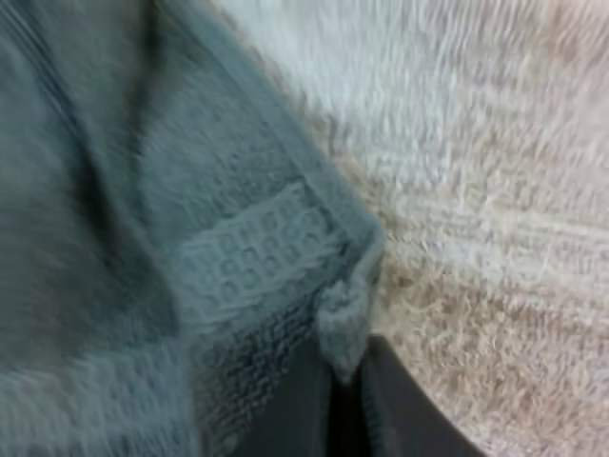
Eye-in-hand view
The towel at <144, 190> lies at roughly 16.6 centimeters from the camera.
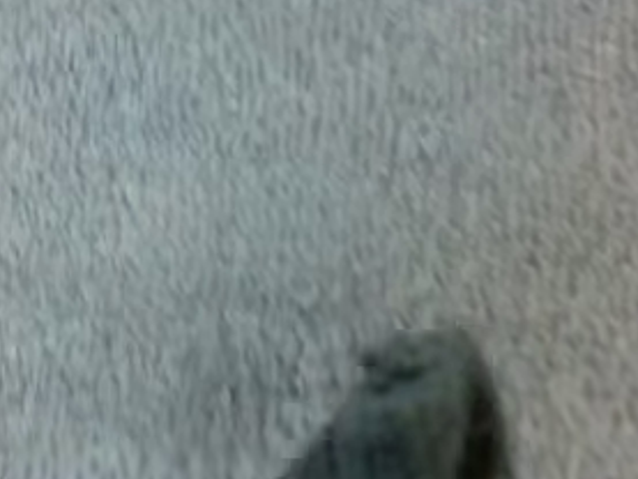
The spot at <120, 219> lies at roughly 23.7 centimeters from the camera.
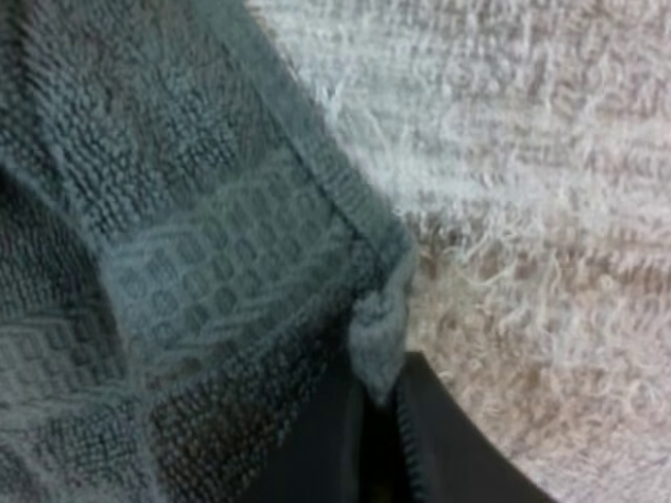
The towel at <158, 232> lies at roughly 13.3 centimeters from the camera.
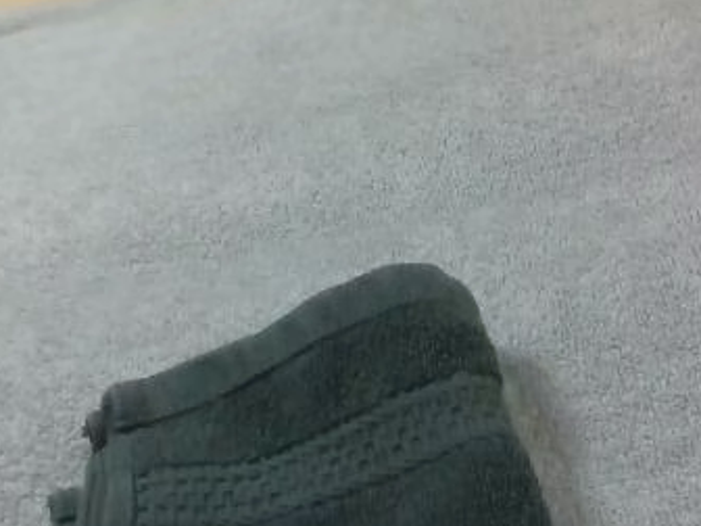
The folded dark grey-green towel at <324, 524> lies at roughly 34.6 centimeters from the camera.
